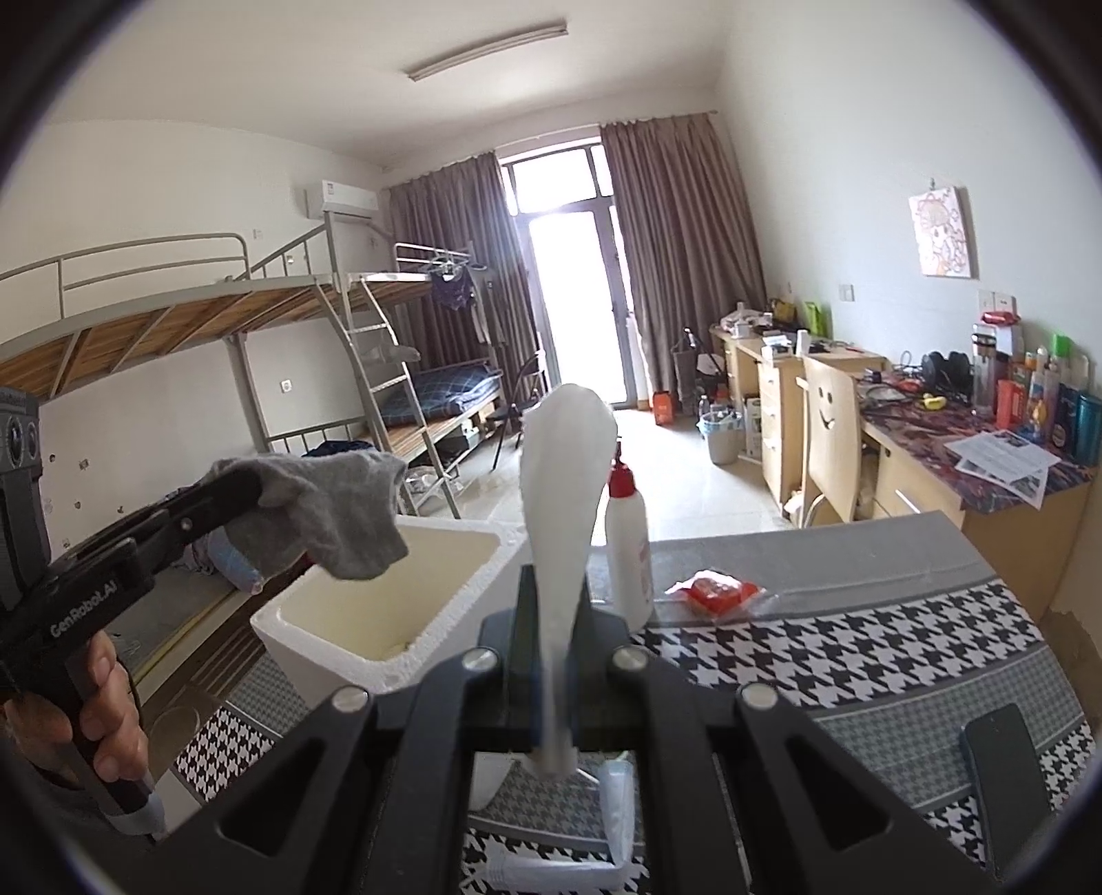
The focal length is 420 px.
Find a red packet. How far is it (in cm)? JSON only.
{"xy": [717, 592], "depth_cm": 39.8}
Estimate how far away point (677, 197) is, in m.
2.98
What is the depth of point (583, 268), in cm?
357.5
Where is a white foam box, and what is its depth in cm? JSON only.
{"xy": [386, 605], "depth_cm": 36.5}
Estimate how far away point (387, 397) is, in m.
3.47
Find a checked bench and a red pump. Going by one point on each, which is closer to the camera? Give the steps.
Checked bench: pixel (860, 661), depth: about 28.0 cm
Red pump: pixel (628, 543), depth: about 37.1 cm
Depths: 28.0 < 37.1
Answer: checked bench
